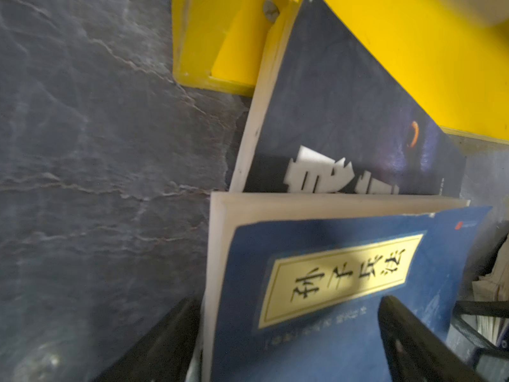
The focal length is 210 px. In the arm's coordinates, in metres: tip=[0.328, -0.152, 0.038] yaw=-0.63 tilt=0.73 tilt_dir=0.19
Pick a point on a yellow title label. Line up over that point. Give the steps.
Yellow title label: at (317, 280)
Spot straight below the gripper: (282, 312)
Error right in the picture ~ 0.005 m
Error up in the picture ~ 0.016 m
Picture right, in the arm's axes = (cos(yaw), sin(yaw)) = (cos(-0.63), sin(-0.63)) = (0.808, -0.589)
Picture up, in the arm's axes = (-sin(yaw), cos(yaw)) = (0.589, 0.808)
Move = error right * picture right + error up * picture up = 0.005 * (0.808, -0.589) + 0.016 * (0.589, 0.808) = (0.013, 0.010) m
Goal = tip + move = (0.328, -0.152) + (0.013, 0.010) = (0.341, -0.142) m
Length of the move = sqrt(0.013**2 + 0.010**2) = 0.016 m
Lined up to begin with (within 0.02 m)? 0.016 < 0.02, so yes
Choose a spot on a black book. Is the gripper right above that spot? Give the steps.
Black book: at (339, 131)
Spot straight below the gripper: (282, 312)
Error right in the picture ~ 0.028 m
Error up in the picture ~ 0.077 m
Picture right, in the arm's axes = (cos(yaw), sin(yaw)) = (cos(-0.63), sin(-0.63)) = (0.808, -0.589)
Picture up, in the arm's axes = (-sin(yaw), cos(yaw)) = (0.589, 0.808)
Move = error right * picture right + error up * picture up = 0.028 * (0.808, -0.589) + 0.077 * (0.589, 0.808) = (0.068, 0.046) m
Goal = tip + move = (0.328, -0.152) + (0.068, 0.046) = (0.396, -0.106) m
Length of the move = sqrt(0.068**2 + 0.046**2) = 0.082 m
Lined up (within 0.02 m)? 0.082 >= 0.02, so no
